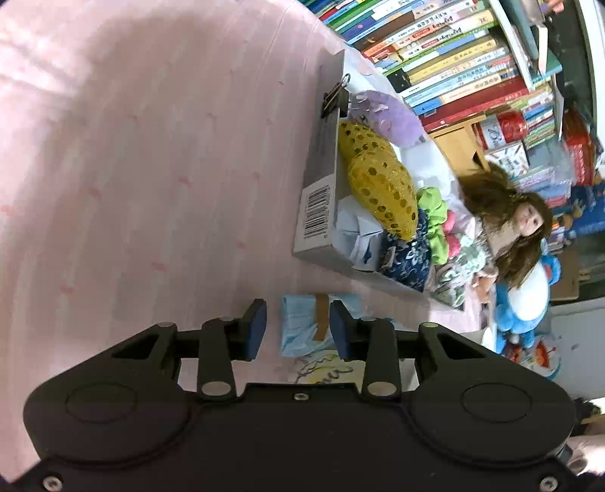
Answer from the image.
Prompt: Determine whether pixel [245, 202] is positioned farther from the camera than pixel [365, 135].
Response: no

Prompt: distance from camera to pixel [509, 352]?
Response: Approximately 530mm.

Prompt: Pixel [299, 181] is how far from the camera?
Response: It's roughly 206mm from the lens.

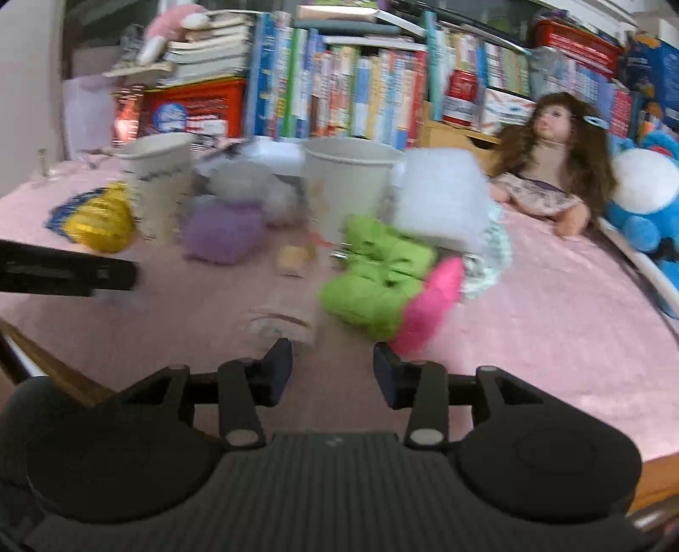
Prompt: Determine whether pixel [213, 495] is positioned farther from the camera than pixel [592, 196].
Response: no

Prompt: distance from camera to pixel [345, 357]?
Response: Approximately 175mm.

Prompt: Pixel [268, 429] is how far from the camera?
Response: It's roughly 132mm from the lens.

